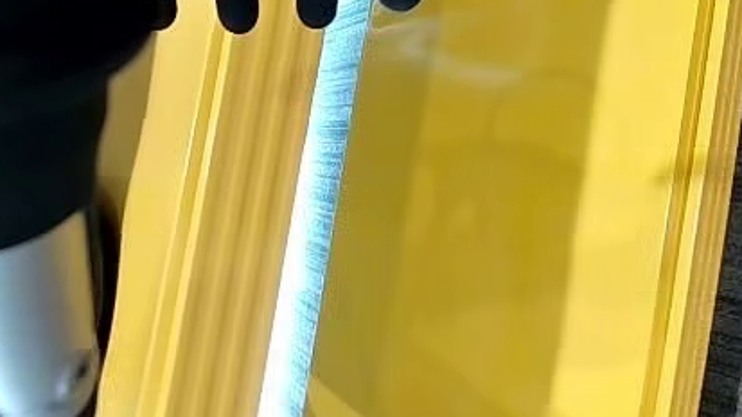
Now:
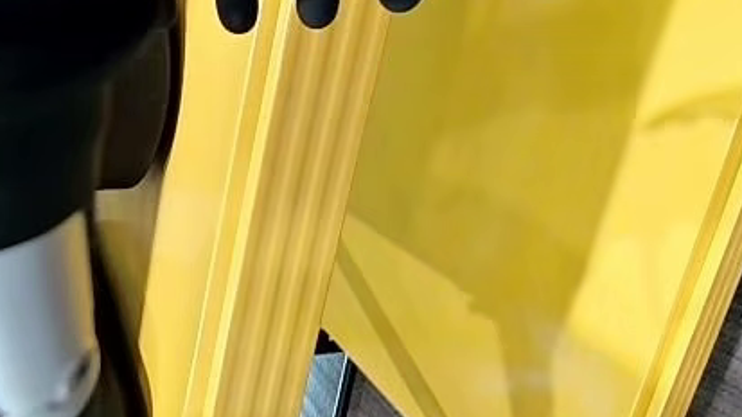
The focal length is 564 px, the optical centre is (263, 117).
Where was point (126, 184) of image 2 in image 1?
hidden
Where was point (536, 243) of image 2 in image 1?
out of view
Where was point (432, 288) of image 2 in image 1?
out of view
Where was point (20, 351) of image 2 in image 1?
on the gripper
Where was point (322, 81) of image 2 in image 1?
[221, 314]
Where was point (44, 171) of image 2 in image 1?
on the gripper
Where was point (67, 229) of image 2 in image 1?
on the gripper
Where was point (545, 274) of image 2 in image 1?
out of view
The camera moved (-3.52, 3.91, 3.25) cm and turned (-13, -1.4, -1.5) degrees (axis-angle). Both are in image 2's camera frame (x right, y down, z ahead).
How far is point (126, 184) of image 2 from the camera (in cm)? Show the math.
In image 1: hidden, so can't triangulate
Estimated depth ≈ 30.1 cm
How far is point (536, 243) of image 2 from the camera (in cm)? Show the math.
In image 1: out of view, so can't triangulate
Estimated depth ≈ 51.1 cm
